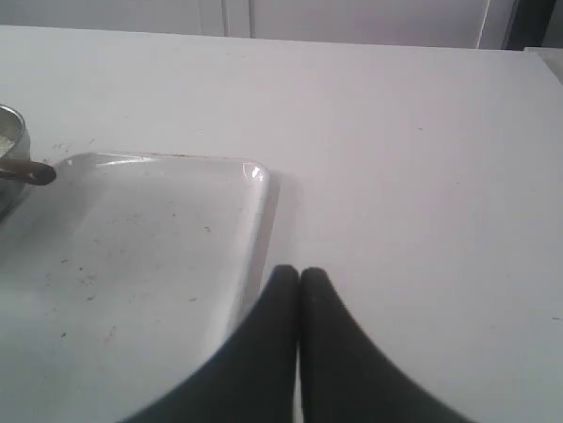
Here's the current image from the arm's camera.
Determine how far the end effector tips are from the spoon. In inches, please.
13.2 inches
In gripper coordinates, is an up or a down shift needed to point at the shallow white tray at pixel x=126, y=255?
down
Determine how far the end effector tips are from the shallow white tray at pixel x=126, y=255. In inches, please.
10.6 inches
